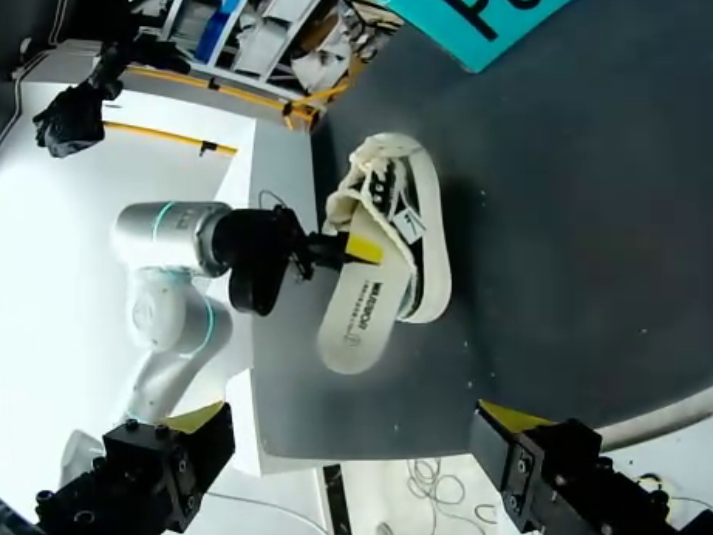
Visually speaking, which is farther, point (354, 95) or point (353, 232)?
point (354, 95)

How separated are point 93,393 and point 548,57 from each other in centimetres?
187.1

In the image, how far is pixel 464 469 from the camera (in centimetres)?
101.2

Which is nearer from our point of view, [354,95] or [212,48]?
[354,95]

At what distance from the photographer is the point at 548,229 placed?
0.259 metres

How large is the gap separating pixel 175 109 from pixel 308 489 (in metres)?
2.590

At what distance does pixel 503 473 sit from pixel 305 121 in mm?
2414

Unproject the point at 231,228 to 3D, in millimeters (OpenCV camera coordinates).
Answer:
(-140, -46, 347)

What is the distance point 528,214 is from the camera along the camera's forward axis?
10.98 inches

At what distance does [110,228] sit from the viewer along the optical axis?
4.660ft

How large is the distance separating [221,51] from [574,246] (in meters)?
2.633

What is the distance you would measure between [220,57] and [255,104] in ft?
1.701

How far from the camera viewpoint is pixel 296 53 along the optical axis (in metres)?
2.188

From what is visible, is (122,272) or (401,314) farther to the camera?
(122,272)

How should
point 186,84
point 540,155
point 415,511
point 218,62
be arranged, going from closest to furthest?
point 540,155 → point 415,511 → point 186,84 → point 218,62

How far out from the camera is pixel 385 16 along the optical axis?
1.360 meters

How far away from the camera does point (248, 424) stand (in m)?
1.153

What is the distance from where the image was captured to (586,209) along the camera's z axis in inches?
9.01

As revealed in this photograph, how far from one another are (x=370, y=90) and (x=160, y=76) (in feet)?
6.204

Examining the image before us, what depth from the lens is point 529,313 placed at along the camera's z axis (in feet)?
0.860

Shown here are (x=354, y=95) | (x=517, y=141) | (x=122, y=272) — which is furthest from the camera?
(x=122, y=272)

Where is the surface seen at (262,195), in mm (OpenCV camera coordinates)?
(-170, -132, 569)

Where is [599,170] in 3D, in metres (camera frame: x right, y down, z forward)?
(0.212, -0.090, 0.220)
